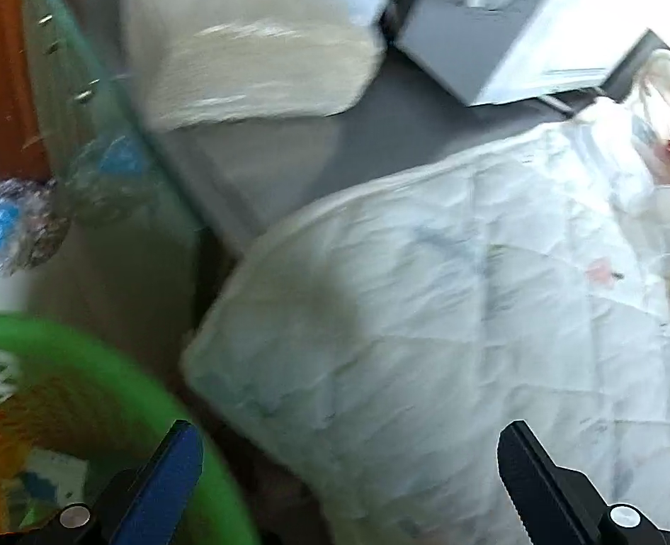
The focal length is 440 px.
**What depth does the camera see pixel (566, 196) at?
1. 57.5 centimeters
2. 262.5 centimeters
3. 122.9 centimeters
4. 26.9 centimeters**
4

**What depth does the camera see pixel (13, 110) at?
1. 104.1 centimeters
2. 73.7 centimeters**
2

**What depth does the camera see pixel (86, 409) at?
1. 23.5 centimeters
2. 44.4 centimeters
3. 84.1 centimeters**
1

**What depth does the camera see pixel (348, 74) at?
1. 46.6 centimeters
2. 21.8 centimeters
3. 99.5 centimeters**
2

**What depth does the camera see pixel (319, 329) at?
1. 17.2 centimeters
2. 36.7 centimeters**
1

**What depth does the camera see pixel (480, 507) at?
1. 30.1 centimeters
2. 3.7 centimeters
3. 7.4 centimeters
4. 15.0 centimeters**
4

